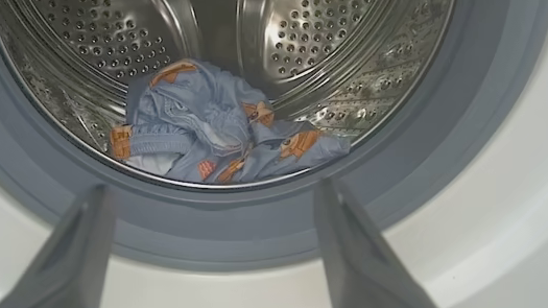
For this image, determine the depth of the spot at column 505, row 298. 37.9 cm
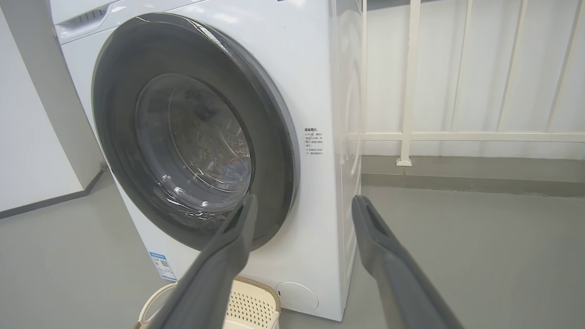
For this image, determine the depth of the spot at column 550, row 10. 89.3 cm
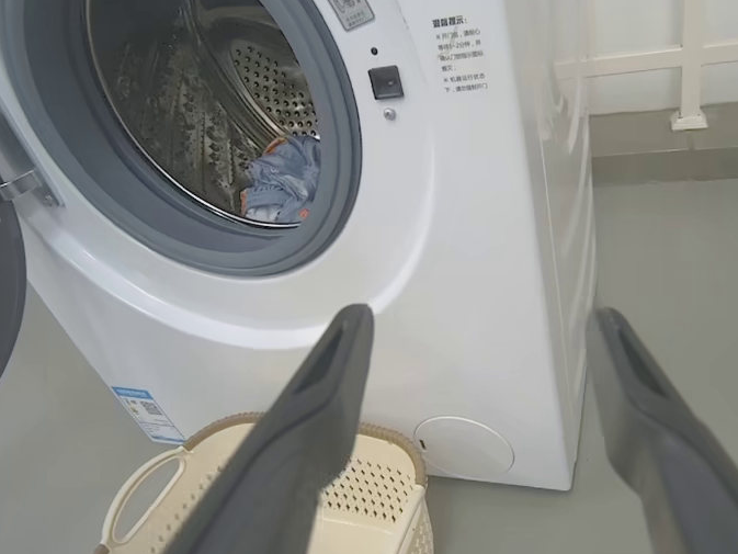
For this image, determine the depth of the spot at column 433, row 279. 44.6 cm
